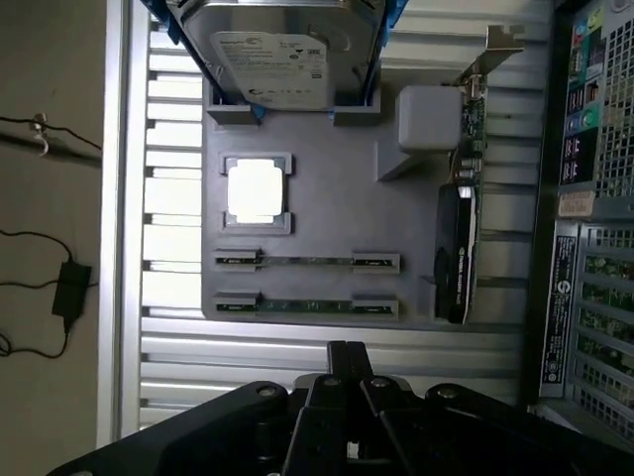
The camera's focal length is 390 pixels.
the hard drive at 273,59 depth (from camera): 22.2 cm
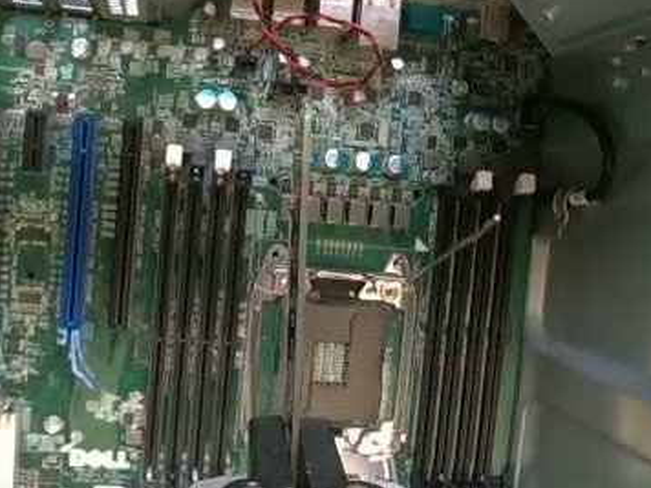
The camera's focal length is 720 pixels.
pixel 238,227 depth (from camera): 32.0 cm
